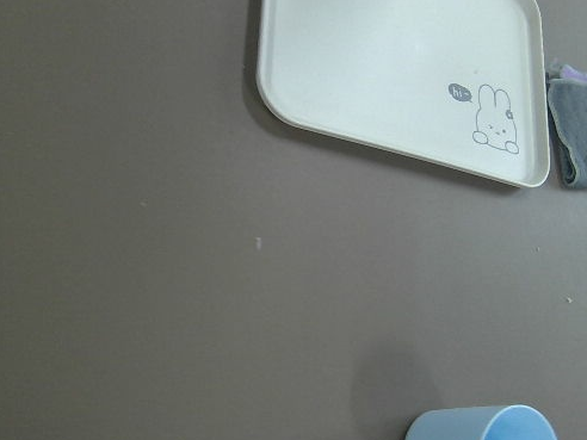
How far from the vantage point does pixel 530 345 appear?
0.48 m

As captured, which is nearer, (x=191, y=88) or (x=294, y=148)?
(x=191, y=88)

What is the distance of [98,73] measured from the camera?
35.5cm

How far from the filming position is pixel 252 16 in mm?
419

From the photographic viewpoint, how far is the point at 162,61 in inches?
14.84

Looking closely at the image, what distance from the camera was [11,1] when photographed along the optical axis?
33.9 cm

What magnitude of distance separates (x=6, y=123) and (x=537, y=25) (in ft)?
1.66

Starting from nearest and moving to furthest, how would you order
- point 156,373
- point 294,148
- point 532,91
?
point 156,373 → point 294,148 → point 532,91

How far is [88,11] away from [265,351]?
246mm

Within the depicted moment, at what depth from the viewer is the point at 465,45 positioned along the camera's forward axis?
525mm

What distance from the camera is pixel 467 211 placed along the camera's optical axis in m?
0.48

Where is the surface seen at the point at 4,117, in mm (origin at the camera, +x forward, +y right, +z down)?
(323, -165, -58)

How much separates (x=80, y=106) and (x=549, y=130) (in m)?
0.45

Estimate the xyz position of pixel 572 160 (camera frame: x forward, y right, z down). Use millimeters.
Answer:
(547, 275, -59)

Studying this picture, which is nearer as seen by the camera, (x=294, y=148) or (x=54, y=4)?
(x=54, y=4)

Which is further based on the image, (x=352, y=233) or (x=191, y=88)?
(x=352, y=233)

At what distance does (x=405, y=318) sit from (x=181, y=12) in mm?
276

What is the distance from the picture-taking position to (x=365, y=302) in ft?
1.35

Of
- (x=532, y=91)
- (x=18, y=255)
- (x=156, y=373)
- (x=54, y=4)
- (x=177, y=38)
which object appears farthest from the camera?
(x=532, y=91)

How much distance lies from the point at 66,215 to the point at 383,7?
31.8cm

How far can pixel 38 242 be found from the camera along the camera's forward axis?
316 millimetres

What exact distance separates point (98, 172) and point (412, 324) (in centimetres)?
25.3

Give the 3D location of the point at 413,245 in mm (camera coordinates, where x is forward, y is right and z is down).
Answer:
(445, 96, 20)
